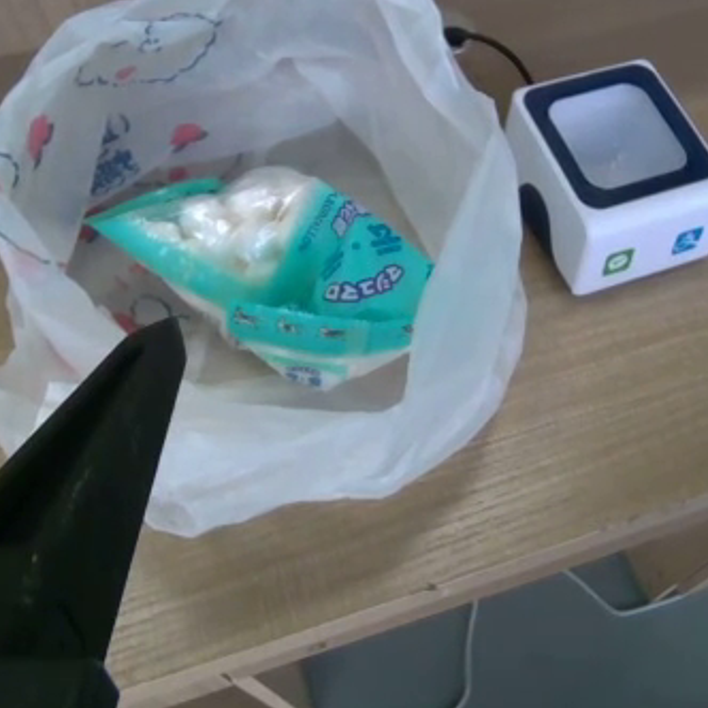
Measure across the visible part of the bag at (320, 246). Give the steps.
Real size ~ 22.8 cm
Opposite edges: (3, 260), (519, 238)
Apparent size = sqrt((519 - 3)**2 + (260 - 238)**2) = 516 px
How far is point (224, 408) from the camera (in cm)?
25.5
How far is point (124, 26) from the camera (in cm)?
35.0
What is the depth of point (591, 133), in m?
0.381
